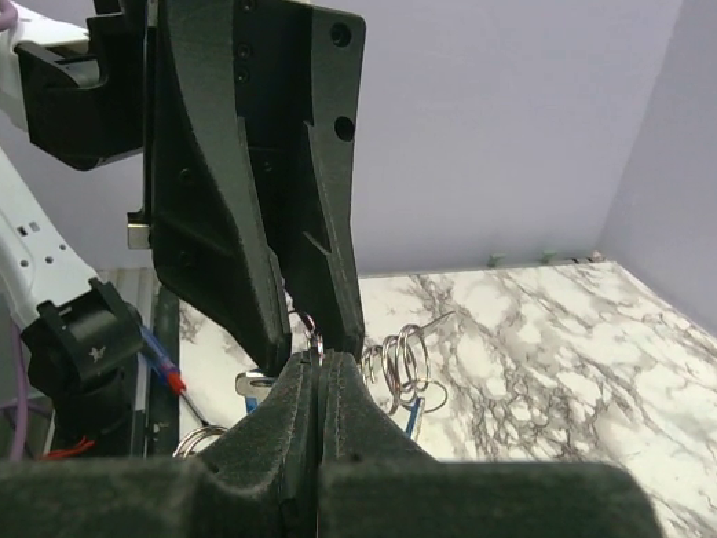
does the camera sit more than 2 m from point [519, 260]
Nope
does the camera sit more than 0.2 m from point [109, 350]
Yep
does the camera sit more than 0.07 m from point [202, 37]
Yep
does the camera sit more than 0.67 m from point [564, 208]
Yep
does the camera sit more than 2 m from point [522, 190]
Nope
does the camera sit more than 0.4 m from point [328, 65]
Nope
